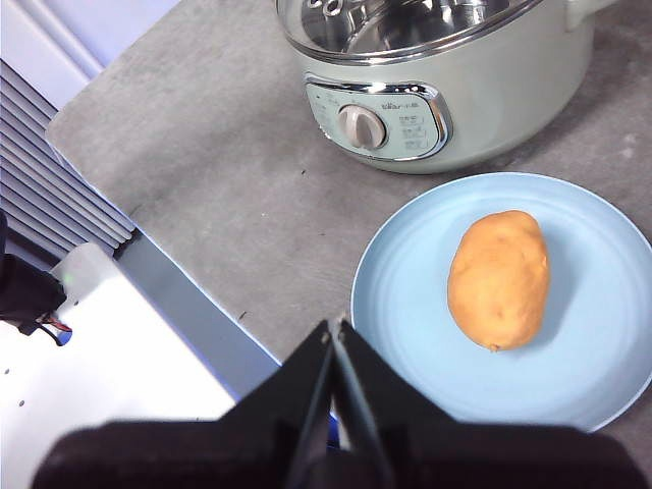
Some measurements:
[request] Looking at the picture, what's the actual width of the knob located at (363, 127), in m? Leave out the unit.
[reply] 0.040
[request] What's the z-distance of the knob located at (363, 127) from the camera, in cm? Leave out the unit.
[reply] 34.5
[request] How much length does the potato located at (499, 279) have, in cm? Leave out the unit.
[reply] 8.9
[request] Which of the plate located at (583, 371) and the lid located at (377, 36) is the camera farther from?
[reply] lid
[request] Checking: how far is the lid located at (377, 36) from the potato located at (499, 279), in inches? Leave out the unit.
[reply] 10.2
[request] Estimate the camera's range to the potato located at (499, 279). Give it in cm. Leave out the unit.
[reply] 27.8
